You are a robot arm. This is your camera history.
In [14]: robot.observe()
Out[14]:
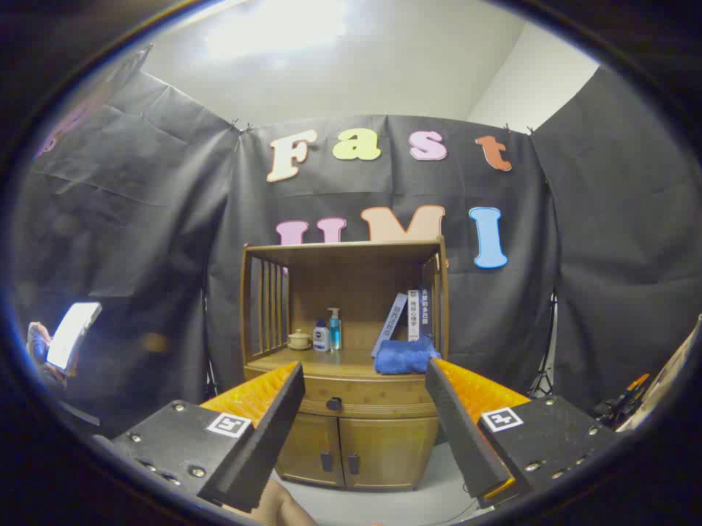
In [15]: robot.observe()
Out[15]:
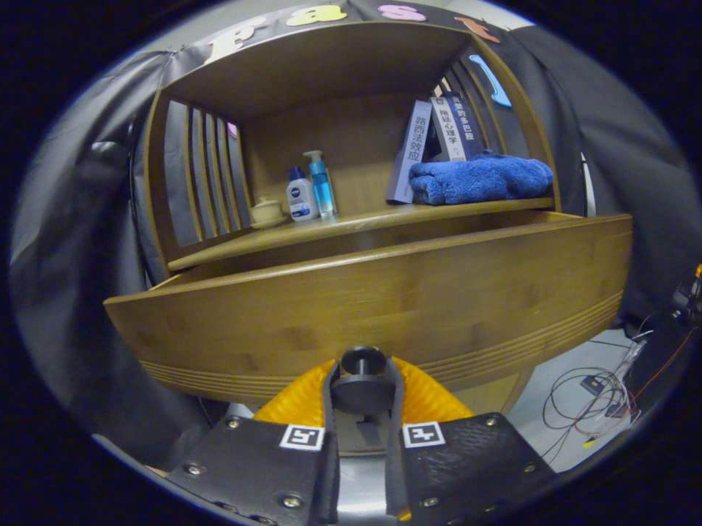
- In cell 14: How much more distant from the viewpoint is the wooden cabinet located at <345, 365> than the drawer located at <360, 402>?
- Around 13.2cm deeper.
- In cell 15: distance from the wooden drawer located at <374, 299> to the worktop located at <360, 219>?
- 13.6cm
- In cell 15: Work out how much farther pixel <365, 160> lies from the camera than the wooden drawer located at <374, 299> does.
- Around 41.2cm, I think.
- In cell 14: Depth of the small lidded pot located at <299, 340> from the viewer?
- 82.9cm from the camera.
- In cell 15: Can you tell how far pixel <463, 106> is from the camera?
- Depth: 33.4cm.
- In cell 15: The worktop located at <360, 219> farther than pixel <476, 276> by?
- Close to 11.8cm.
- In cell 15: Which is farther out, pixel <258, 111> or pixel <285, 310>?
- It would be pixel <258, 111>.
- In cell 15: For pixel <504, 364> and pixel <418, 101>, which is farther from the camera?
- Pixel <418, 101>, it's more distant.
